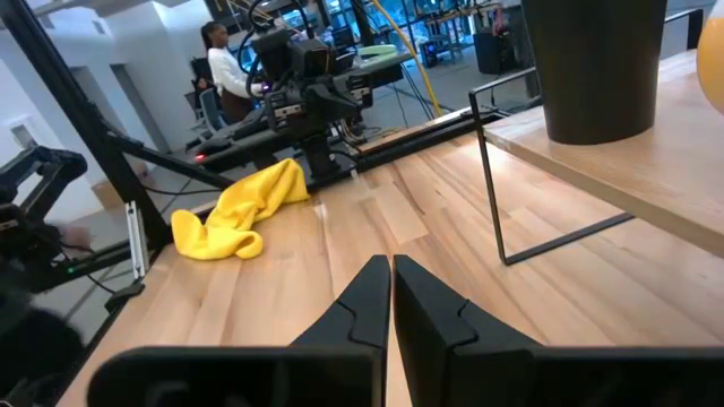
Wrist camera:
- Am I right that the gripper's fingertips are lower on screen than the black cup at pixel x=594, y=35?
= yes
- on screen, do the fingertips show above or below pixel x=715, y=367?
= above
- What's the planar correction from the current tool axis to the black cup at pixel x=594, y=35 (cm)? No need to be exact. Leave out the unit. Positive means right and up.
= [+12, +7]
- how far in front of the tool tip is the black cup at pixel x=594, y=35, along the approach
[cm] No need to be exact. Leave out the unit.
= 12
